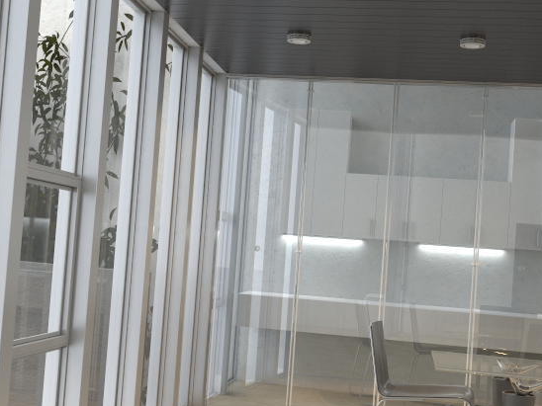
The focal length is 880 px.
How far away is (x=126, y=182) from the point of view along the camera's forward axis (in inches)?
199

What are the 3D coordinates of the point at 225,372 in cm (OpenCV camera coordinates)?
(-36, 135, 691)

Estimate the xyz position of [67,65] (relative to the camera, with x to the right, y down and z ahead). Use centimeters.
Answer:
(-96, -65, 411)

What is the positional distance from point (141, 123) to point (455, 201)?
105 inches

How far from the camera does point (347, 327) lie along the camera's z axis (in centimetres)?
678

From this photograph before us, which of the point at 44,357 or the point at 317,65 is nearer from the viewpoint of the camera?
the point at 44,357

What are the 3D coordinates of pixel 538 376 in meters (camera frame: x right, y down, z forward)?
(1.46, 0.95, 4.83)

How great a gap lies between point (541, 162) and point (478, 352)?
58.8 inches

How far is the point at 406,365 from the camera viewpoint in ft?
22.0

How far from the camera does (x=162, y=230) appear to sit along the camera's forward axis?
589cm

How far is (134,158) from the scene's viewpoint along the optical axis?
17.0 feet

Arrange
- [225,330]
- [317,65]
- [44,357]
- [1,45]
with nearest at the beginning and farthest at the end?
[1,45]
[44,357]
[317,65]
[225,330]

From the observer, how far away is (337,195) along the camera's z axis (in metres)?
6.84

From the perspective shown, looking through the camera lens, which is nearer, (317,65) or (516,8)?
(516,8)

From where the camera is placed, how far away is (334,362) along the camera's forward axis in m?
6.77

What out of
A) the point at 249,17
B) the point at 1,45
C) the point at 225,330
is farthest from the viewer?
the point at 225,330

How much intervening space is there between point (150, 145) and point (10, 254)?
1.92 meters

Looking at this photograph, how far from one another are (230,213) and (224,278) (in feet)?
1.69

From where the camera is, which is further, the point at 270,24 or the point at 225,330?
the point at 225,330

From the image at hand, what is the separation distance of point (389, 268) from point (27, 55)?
3998 mm

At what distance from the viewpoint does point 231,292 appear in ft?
22.8

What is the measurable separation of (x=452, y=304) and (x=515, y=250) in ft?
2.03

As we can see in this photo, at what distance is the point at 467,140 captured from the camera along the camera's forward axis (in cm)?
671
